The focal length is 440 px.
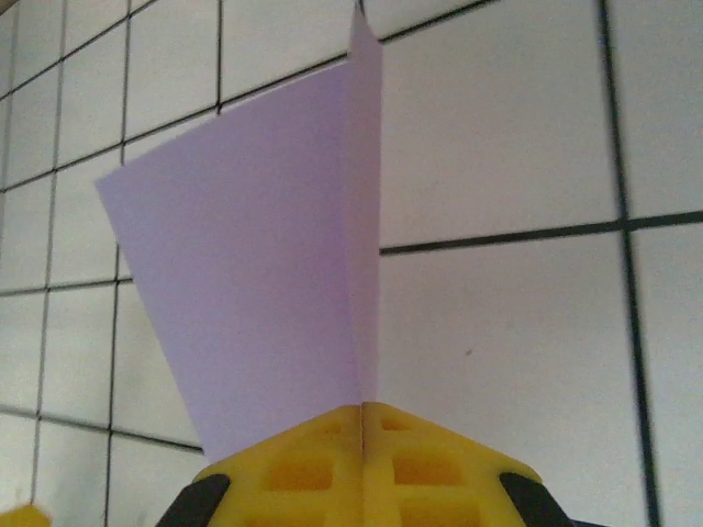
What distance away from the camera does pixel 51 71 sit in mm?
384

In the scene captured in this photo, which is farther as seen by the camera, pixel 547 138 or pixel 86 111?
pixel 86 111

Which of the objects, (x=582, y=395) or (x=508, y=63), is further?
(x=508, y=63)

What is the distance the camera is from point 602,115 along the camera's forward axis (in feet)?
0.496

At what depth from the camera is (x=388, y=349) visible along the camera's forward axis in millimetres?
186

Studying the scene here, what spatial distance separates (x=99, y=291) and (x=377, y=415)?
0.964 ft

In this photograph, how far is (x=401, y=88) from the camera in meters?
0.195

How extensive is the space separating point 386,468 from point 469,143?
144 mm

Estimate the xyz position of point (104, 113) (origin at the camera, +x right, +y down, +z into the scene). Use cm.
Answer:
(-18.9, -11.8, 32.9)

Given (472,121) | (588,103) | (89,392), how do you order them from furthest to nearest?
1. (89,392)
2. (472,121)
3. (588,103)

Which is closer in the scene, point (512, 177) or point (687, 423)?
point (687, 423)

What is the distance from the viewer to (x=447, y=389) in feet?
0.561

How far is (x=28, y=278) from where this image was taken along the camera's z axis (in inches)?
14.56

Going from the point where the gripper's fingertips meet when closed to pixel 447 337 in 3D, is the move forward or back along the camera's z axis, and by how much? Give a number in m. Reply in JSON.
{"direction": "forward", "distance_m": 0.080}

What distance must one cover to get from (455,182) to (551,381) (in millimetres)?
84

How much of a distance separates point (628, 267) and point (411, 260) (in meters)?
0.079

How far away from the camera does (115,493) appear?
27.7cm

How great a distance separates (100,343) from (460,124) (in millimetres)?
277

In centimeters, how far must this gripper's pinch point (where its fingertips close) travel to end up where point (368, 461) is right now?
2.7

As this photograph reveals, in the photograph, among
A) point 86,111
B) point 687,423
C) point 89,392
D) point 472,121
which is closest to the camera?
point 687,423

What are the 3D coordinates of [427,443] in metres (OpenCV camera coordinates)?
(0.013, 0.029, 0.072)

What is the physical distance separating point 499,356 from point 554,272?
0.120ft

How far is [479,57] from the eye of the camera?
0.177 meters

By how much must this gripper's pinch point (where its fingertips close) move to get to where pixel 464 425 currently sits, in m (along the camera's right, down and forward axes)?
(0.041, 0.026, 0.073)

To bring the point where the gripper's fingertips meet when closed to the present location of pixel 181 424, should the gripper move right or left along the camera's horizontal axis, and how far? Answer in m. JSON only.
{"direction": "left", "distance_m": 0.100}

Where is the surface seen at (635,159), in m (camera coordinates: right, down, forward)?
(0.096, -0.037, 0.145)

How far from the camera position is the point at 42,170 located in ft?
1.231
